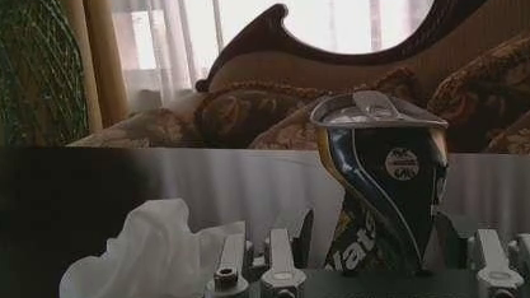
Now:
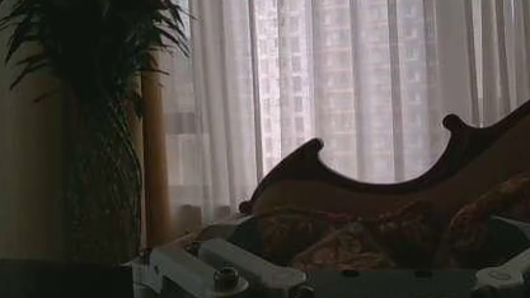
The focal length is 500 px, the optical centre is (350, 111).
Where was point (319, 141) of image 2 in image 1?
[283, 7]
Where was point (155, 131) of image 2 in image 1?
[98, 7]
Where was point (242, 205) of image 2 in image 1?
[198, 83]
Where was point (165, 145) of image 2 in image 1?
[113, 23]
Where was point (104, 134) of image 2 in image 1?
[28, 6]
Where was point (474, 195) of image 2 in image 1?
[462, 61]
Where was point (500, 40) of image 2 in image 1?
out of view
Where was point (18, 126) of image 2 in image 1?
out of view
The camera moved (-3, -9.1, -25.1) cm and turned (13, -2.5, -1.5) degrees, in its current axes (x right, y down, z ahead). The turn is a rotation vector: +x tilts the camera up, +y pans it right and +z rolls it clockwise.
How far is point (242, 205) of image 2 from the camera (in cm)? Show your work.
Same point in image 1: (198, 83)
Lens distortion: small
Corrected for the turn = (198, 83) rotated by (-13, 2.5, 1.5) degrees = (219, 193)
Parallax in x = 219 - 242 = -23 px
Pixels from centre = 219 - 350 = -131 px
Depth = (focal length * move right - pixels from centre * move ahead) / parallax = (500 * (-3) - (-131) * (-25.1)) / (-23) = (-1500 - 3288.1) / (-23) = -4788.1 / (-23) = 208.2 cm
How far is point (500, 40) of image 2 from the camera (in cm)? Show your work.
Same point in image 1: out of view, so can't triangulate
Depth: about 237.9 cm
